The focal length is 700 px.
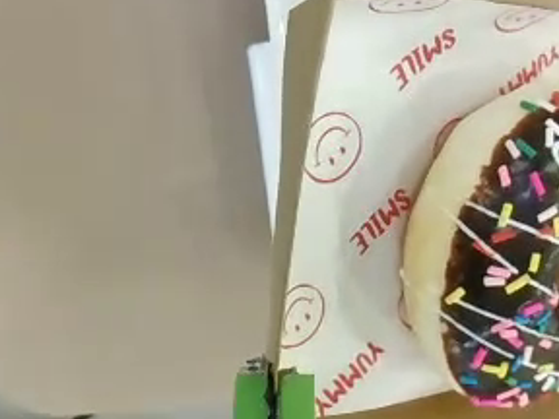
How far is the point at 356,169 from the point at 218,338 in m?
0.40

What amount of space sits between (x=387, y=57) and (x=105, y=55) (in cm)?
33.5

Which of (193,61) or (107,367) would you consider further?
(107,367)

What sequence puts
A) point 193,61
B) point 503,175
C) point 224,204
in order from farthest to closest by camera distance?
1. point 224,204
2. point 193,61
3. point 503,175

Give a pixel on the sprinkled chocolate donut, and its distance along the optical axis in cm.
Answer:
(556, 249), 17.3 cm

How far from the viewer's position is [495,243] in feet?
0.56

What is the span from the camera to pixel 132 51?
46.4cm

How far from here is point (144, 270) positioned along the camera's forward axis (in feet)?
1.73

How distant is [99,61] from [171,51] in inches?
1.98

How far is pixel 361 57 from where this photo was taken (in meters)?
0.17

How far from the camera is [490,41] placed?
17.7 cm

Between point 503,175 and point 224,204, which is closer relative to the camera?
point 503,175

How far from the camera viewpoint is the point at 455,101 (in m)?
0.18

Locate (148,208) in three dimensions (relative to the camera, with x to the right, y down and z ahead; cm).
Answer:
(-9.5, -0.1, 50.8)

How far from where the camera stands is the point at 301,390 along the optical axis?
0.13 metres

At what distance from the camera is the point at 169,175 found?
19.65 inches

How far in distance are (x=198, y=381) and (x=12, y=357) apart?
15.8cm

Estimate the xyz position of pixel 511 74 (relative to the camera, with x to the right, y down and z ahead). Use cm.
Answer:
(6.4, -3.7, 18.3)
